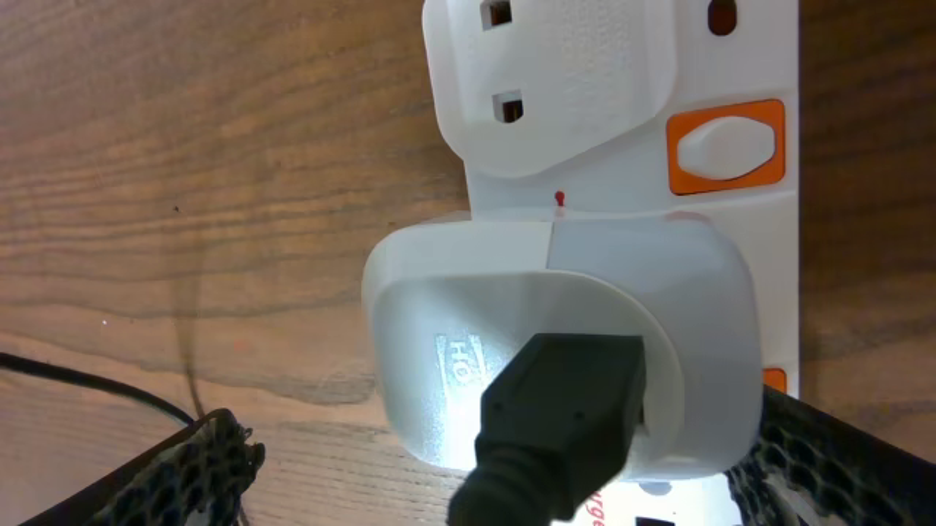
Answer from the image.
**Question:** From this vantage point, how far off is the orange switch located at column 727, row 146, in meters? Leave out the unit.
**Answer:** 0.087

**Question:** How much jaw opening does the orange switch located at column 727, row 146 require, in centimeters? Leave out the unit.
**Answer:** 2.0

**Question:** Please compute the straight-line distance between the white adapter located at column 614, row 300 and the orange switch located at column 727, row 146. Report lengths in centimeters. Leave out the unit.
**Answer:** 4.2

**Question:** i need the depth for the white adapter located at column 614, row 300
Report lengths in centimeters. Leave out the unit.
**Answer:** 6.8

